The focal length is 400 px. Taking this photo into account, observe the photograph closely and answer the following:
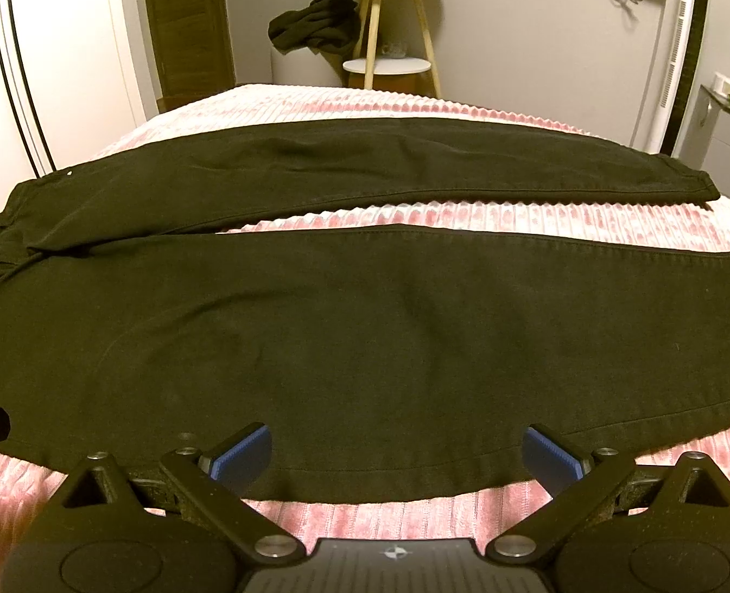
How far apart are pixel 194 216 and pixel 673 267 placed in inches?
17.07

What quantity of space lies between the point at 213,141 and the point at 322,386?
0.388 meters

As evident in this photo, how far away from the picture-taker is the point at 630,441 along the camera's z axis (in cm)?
18.1

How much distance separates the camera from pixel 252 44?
82.43 inches

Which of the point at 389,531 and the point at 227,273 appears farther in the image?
the point at 227,273

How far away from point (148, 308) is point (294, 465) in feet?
0.562

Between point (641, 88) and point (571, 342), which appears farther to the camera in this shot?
point (641, 88)

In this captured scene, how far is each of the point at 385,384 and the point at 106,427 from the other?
0.594 ft

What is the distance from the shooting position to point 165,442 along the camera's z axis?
0.668 ft

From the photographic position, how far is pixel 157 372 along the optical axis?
0.237m

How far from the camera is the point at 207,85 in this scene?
2390mm

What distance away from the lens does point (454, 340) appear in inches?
9.58

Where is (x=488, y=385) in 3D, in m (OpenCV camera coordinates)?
(0.070, 0.050, 0.220)

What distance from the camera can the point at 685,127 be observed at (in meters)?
1.052

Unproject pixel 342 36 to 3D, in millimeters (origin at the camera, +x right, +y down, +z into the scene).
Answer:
(-121, -1162, 1540)

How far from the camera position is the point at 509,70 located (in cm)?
154.9

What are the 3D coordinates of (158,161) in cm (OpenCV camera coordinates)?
(-26.3, -17.5, 44.9)

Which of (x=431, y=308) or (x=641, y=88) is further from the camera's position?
(x=641, y=88)

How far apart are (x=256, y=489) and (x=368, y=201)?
0.253 m

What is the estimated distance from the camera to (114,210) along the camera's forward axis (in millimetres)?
369

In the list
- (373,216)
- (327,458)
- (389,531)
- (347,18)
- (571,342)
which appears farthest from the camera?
(347,18)

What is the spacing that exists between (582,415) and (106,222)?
0.444m

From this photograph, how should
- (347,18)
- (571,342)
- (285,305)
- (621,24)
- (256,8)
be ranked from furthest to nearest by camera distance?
(256,8)
(347,18)
(621,24)
(285,305)
(571,342)
